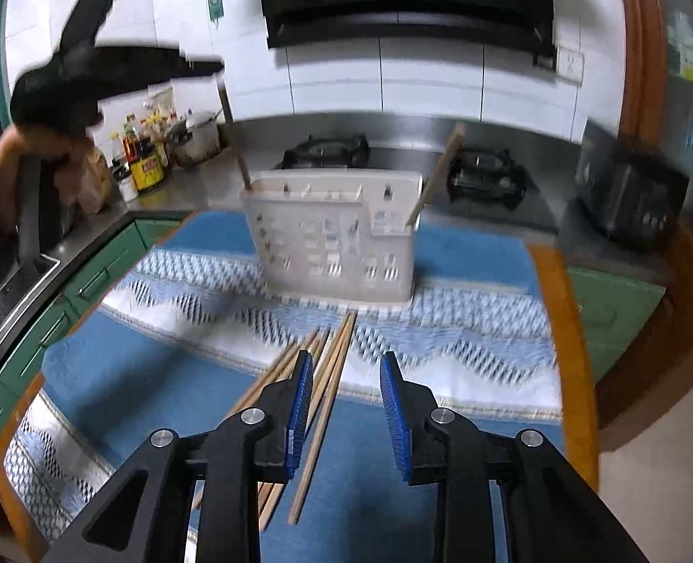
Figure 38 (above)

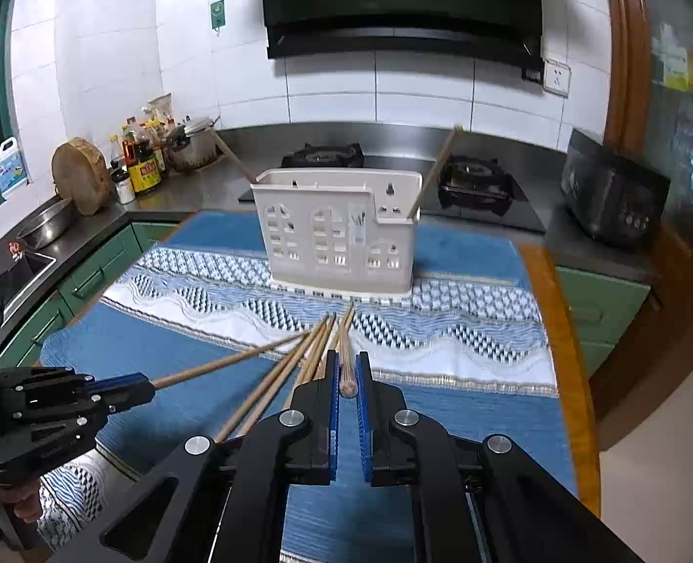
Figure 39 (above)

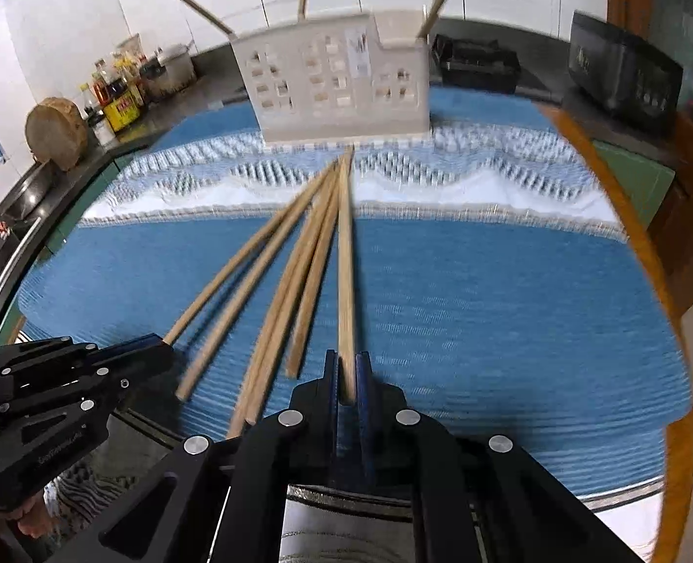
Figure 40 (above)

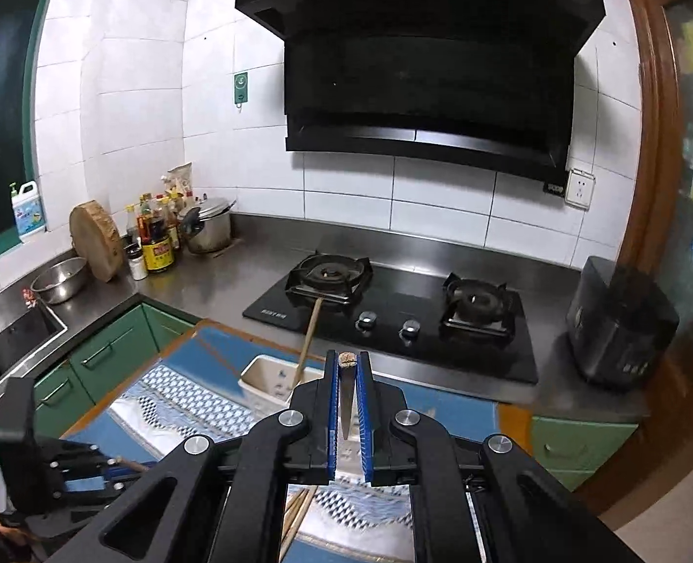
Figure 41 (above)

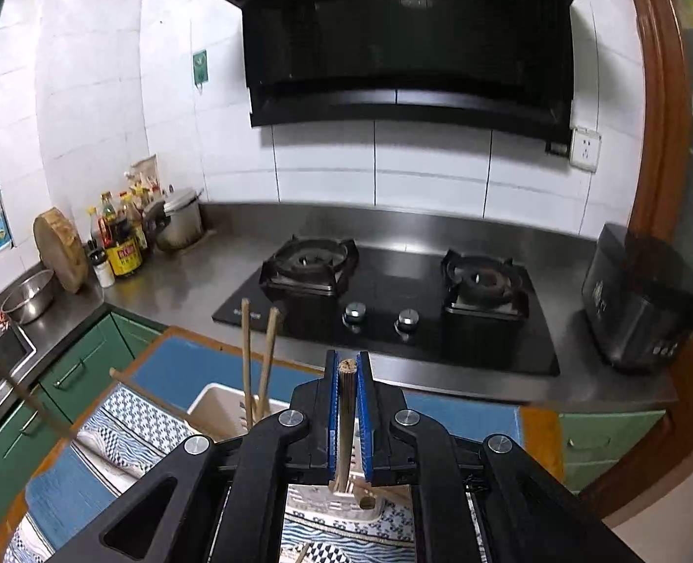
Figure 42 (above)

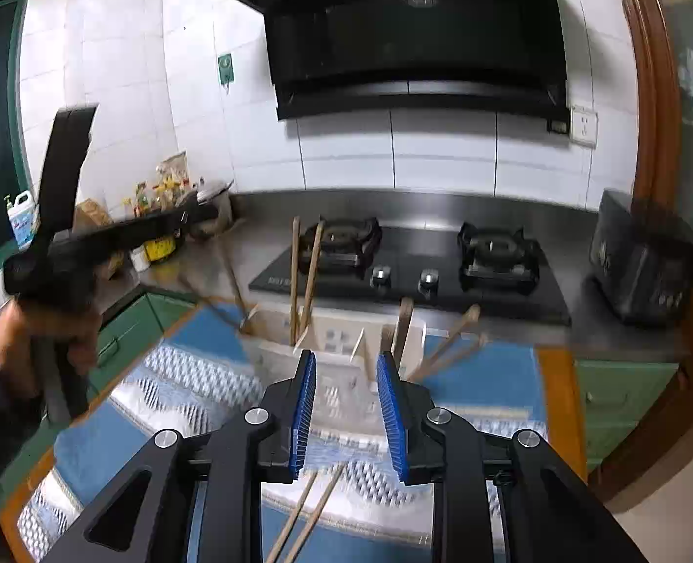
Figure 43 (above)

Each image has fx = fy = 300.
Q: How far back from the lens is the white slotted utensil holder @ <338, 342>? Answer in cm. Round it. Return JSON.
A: {"answer_cm": 34}
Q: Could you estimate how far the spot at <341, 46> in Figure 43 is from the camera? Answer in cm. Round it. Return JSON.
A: {"answer_cm": 68}
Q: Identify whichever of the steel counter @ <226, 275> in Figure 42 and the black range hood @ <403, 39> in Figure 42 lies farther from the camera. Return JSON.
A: {"answer": "steel counter"}
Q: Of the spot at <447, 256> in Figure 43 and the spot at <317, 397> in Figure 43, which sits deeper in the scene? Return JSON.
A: {"answer": "spot at <447, 256> in Figure 43"}
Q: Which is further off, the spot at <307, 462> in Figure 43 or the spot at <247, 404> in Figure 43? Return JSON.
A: {"answer": "spot at <247, 404> in Figure 43"}
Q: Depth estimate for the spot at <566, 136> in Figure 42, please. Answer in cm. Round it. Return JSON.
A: {"answer_cm": 56}
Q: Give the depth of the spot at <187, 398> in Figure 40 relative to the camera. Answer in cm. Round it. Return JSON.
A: {"answer_cm": 15}
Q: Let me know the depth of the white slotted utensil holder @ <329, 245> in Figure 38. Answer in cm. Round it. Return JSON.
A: {"answer_cm": 32}
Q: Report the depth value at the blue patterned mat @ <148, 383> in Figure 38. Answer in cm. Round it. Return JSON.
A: {"answer_cm": 29}
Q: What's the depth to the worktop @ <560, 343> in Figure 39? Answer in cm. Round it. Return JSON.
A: {"answer_cm": 31}
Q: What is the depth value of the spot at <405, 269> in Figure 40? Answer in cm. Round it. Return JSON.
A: {"answer_cm": 19}
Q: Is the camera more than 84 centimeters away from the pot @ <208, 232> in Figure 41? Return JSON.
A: {"answer": true}
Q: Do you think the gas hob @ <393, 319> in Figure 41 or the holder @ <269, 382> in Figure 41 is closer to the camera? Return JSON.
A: {"answer": "holder"}
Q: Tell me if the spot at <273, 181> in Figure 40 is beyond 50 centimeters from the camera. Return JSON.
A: {"answer": false}
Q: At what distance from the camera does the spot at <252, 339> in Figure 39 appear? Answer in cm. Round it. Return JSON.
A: {"answer_cm": 33}
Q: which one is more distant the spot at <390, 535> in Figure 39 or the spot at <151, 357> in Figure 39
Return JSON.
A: {"answer": "spot at <151, 357> in Figure 39"}
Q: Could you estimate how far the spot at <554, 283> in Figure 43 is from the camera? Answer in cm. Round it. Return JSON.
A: {"answer_cm": 60}
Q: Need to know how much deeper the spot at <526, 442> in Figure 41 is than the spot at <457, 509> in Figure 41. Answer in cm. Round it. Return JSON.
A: {"answer_cm": 36}
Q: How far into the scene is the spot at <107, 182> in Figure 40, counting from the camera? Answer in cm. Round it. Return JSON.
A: {"answer_cm": 68}
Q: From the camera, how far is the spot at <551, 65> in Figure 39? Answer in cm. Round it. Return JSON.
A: {"answer_cm": 62}
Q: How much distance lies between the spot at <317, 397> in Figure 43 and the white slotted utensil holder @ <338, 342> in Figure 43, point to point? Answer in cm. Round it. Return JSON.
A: {"answer_cm": 7}
